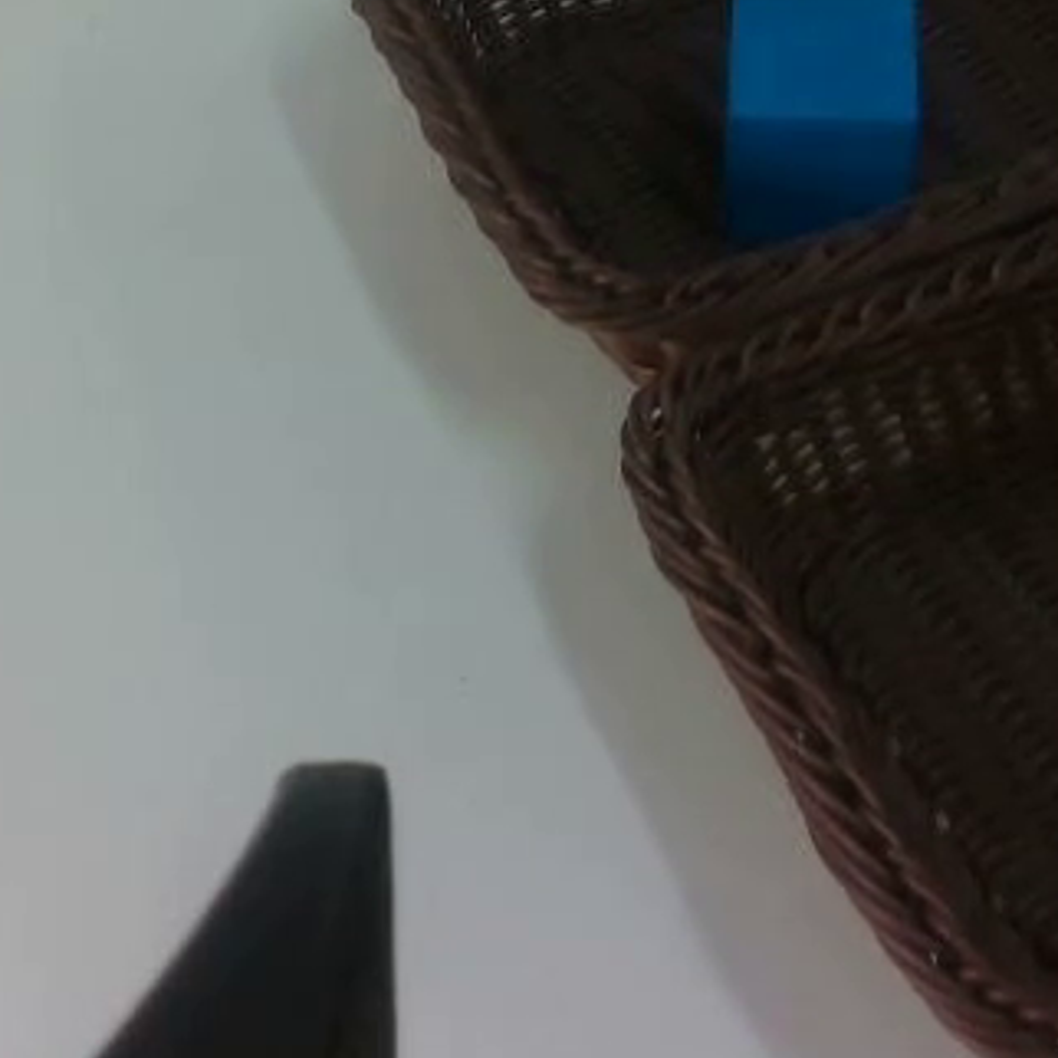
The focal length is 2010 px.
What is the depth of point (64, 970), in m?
0.462
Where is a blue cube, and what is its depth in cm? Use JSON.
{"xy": [823, 129], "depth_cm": 52.8}
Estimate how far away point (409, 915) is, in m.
0.465
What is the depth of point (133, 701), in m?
0.507
